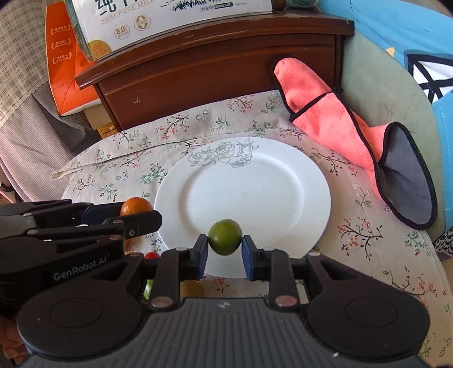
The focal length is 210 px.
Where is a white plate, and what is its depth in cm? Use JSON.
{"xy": [260, 183], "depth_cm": 25.7}
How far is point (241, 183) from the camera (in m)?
0.262
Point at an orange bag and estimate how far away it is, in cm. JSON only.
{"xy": [66, 61], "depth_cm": 34.4}
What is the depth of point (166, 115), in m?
0.366
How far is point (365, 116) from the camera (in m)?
0.282
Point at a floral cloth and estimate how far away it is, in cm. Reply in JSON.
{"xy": [129, 164], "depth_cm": 34.7}
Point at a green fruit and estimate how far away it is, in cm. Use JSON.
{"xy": [225, 233], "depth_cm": 14.0}
